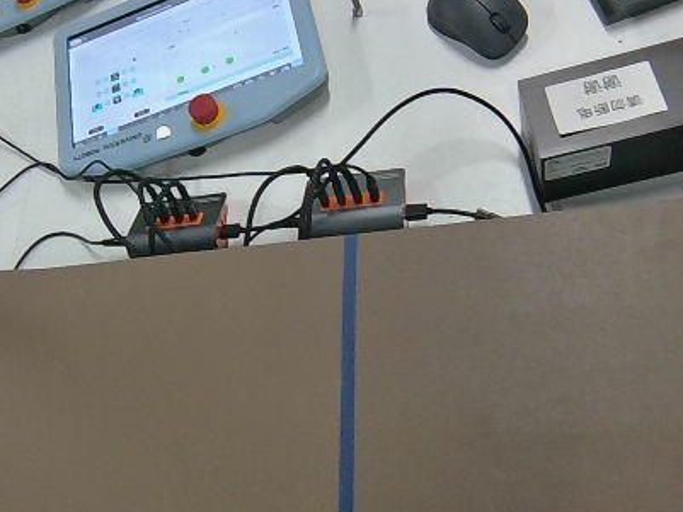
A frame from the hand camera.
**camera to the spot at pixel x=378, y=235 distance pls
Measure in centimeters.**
59.1

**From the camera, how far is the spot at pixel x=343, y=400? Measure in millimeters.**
542

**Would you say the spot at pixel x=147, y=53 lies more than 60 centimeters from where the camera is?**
yes

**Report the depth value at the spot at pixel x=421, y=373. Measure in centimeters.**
53.7

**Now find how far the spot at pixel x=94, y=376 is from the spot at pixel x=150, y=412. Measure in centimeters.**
6.1

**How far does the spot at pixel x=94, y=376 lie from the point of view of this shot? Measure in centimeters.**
59.7

